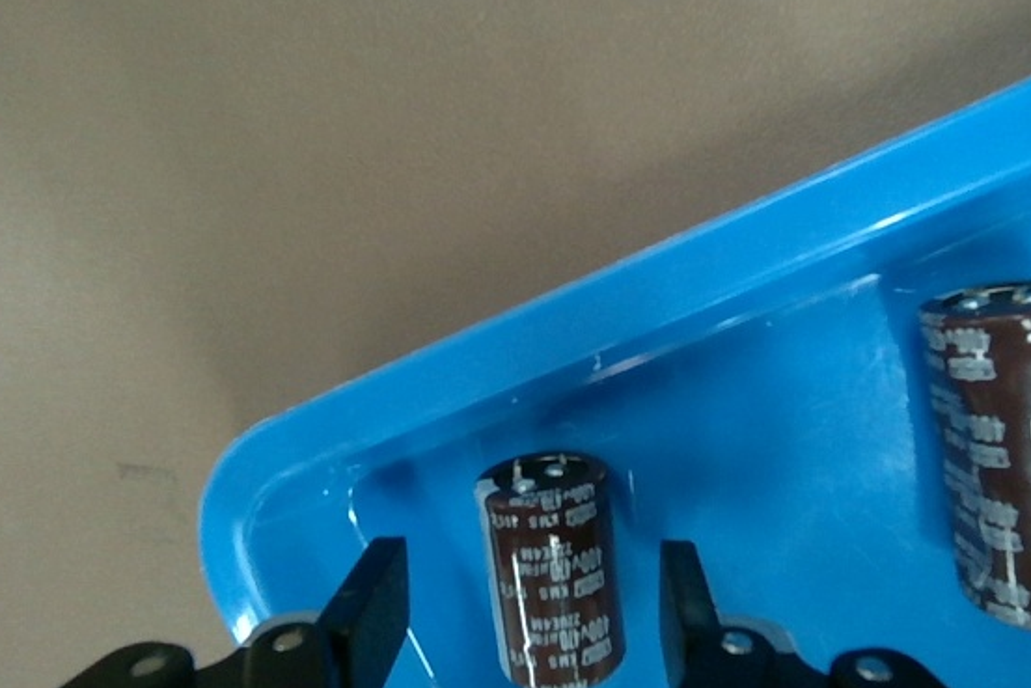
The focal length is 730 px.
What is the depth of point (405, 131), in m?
0.170
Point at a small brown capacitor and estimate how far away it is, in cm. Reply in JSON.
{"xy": [552, 575], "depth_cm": 14.8}
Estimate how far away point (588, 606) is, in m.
0.151
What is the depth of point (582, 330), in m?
0.134
